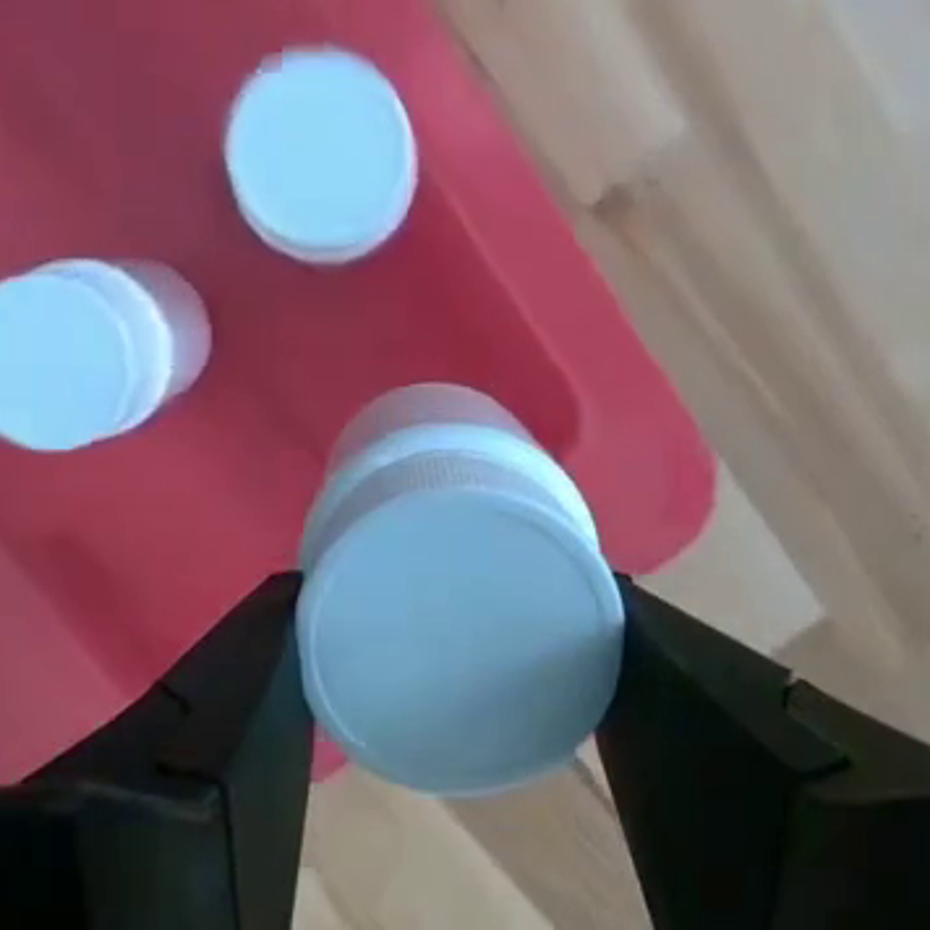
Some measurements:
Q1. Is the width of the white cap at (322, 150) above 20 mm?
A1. yes

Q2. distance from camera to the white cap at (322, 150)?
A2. 0.161 m

